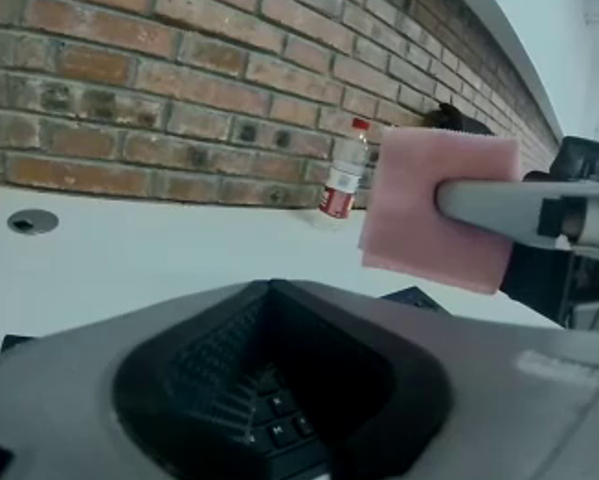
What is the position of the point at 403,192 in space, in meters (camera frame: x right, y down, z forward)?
(0.069, -0.029, 0.182)

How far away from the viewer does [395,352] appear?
0.072 metres

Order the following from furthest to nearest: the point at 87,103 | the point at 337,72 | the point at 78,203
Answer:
the point at 337,72 > the point at 78,203 > the point at 87,103

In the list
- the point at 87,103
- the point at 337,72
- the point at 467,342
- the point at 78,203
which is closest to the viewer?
the point at 467,342

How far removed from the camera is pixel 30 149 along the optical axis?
0.286m

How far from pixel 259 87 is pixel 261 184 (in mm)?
192

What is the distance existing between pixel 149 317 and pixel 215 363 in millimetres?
25

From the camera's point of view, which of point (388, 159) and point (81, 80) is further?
point (81, 80)

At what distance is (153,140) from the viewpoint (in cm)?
38.4

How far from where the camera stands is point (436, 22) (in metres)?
0.597

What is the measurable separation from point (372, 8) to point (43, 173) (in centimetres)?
72.2

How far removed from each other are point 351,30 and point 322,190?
1.196 ft

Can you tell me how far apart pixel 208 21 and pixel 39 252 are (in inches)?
15.94

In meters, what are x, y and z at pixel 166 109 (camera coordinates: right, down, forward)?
(-0.209, -0.196, 0.368)

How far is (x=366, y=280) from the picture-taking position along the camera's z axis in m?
0.435

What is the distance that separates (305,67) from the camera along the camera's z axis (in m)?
0.460

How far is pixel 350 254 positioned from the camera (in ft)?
1.633

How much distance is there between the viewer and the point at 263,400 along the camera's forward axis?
0.649 ft

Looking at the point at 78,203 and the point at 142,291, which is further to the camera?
the point at 78,203

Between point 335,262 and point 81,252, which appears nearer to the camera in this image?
point 81,252

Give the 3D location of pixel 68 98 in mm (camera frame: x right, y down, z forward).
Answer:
(-332, -181, 281)

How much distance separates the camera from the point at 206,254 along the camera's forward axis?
36.8 cm

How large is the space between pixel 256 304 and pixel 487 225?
13.3cm
